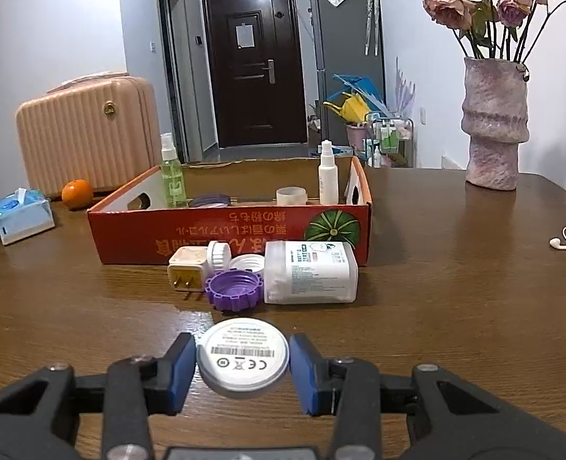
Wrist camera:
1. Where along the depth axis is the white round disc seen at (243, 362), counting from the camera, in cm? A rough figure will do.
13cm
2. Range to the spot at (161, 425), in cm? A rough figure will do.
22cm
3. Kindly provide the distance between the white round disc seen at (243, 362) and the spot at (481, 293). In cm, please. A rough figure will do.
30cm
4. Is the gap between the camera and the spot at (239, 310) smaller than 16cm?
no
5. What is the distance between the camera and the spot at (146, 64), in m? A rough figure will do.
2.95m
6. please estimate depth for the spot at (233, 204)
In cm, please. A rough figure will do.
62cm
